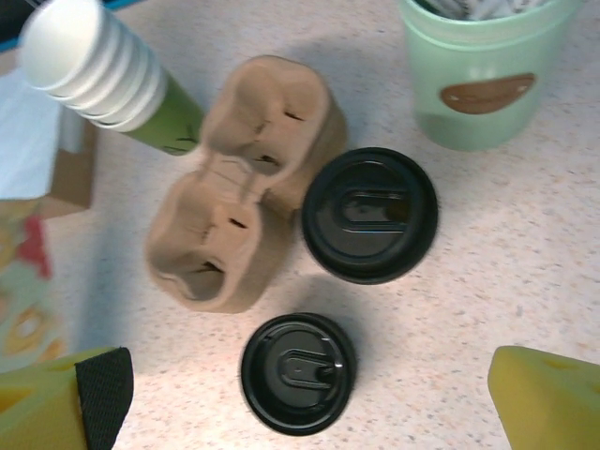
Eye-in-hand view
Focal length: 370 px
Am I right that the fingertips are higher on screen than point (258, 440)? Yes.
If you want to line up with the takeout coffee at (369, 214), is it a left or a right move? Looks like right.
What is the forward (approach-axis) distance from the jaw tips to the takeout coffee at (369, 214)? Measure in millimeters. Roughly 137 mm.
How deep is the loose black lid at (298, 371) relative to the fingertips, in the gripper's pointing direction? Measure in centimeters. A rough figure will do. That'd be 15 cm.
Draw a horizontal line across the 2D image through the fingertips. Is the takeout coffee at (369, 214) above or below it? In the 2D image, the takeout coffee at (369, 214) is above the fingertips.
